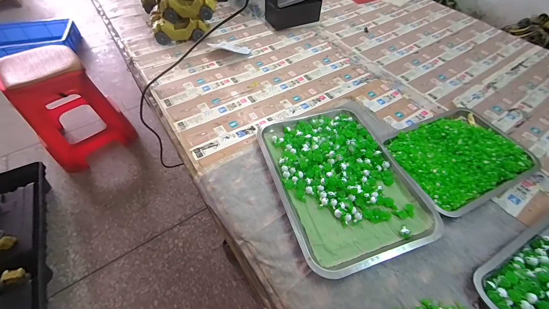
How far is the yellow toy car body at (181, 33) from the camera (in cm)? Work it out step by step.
Edges: (152, 29), (210, 29)
True size ≈ 18.5 cm
Apparent size = 210 − 152 = 58 px
Focal length ≈ 250 px
Distance = focal length × true size ÷ apparent size = 250 × 18.5 ÷ 58 = 79.7 cm
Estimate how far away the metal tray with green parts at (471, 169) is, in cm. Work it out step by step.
Edges: (437, 211), (532, 152)
True size ≈ 24.7 cm
Apparent size = √((532 − 437)² + (211 − 152)²) = 112 px
Distance = focal length × true size ÷ apparent size = 250 × 24.7 ÷ 112 = 55.1 cm
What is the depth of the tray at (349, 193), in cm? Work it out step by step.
Edges: (322, 112), (382, 261)
True size ≈ 32.8 cm
Apparent size = √((382 − 322)² + (261 − 112)²) = 161 px
Distance = focal length × true size ÷ apparent size = 250 × 32.8 ÷ 161 = 50.9 cm
